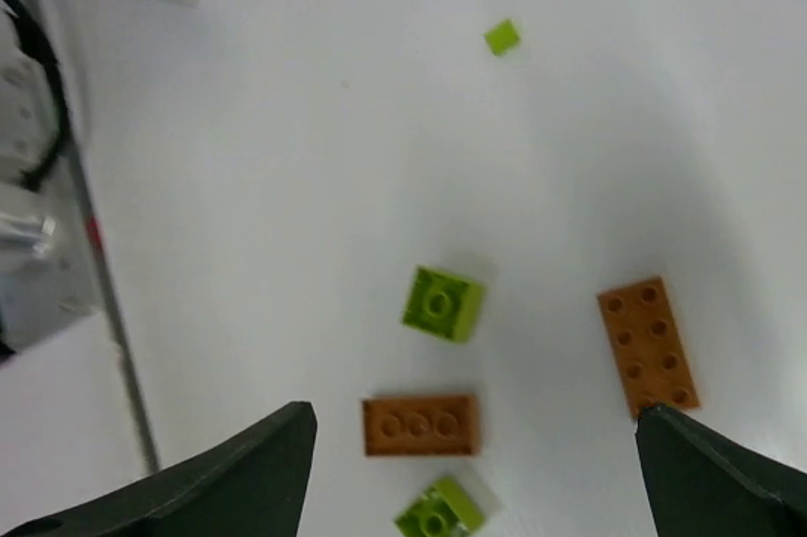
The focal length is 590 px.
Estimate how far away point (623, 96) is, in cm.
28.8
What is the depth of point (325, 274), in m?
0.34
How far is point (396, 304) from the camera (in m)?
0.33
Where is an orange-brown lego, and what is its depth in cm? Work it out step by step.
Position in the image: (640, 319)
Edge pixels: (616, 359), (678, 341)
Size in the image = √((678 − 616)² + (359 − 341)²) = 65 px
Physical size ≈ 2.9 cm
Depth = focal length × physical size / size in the image = 590 × 2.9 / 65 = 26.3 cm
